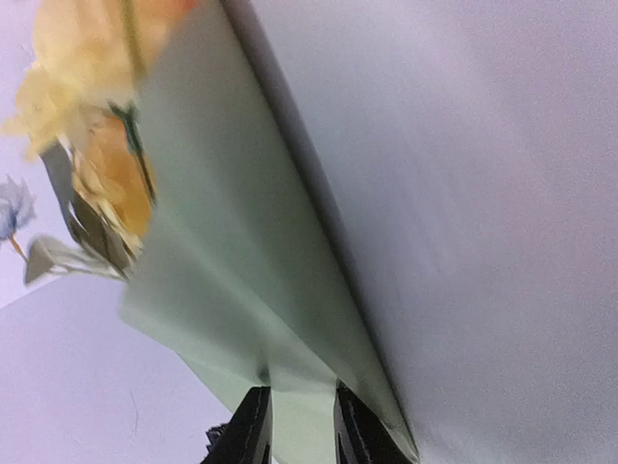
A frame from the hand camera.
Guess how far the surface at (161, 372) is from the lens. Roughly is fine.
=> ~70 cm
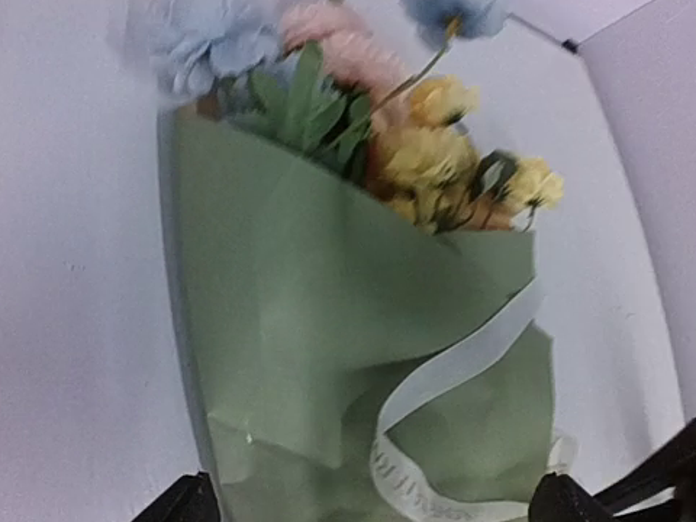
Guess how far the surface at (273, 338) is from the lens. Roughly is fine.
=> ~23 cm
